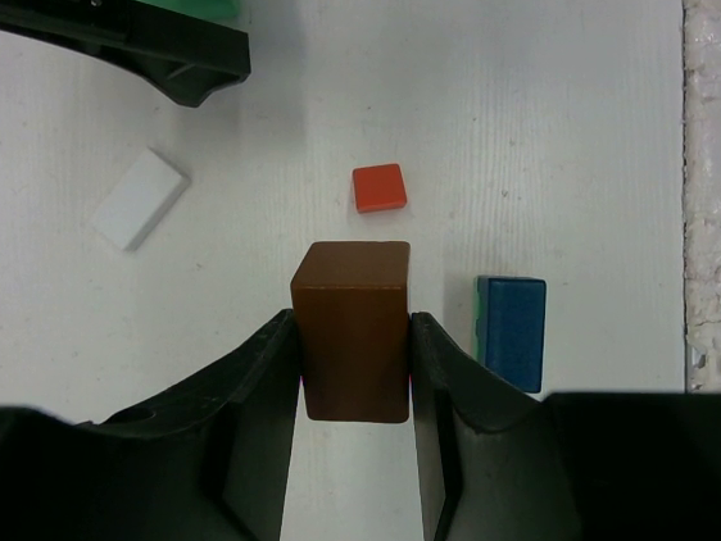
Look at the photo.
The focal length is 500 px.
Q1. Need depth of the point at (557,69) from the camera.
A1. Roughly 30.6 centimetres.

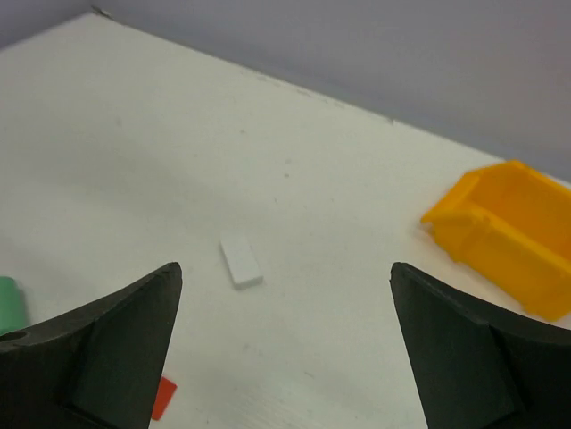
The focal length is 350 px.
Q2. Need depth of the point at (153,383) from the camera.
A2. Roughly 11.4 centimetres.

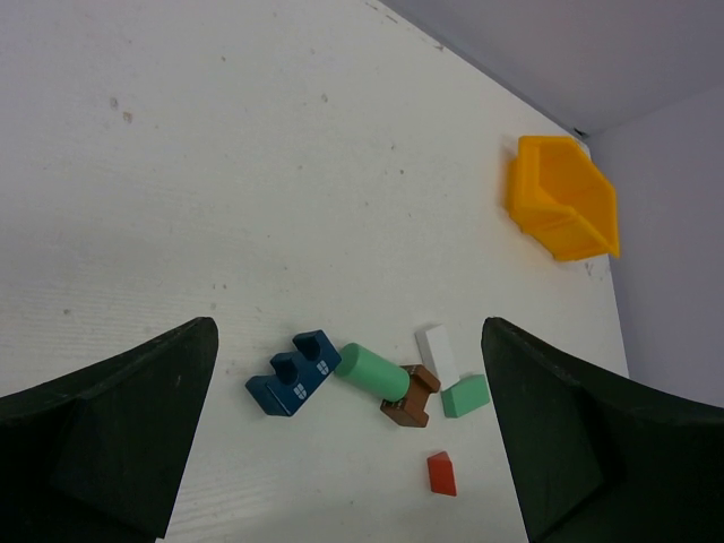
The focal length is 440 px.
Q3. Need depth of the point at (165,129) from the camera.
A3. Roughly 30.2 centimetres.

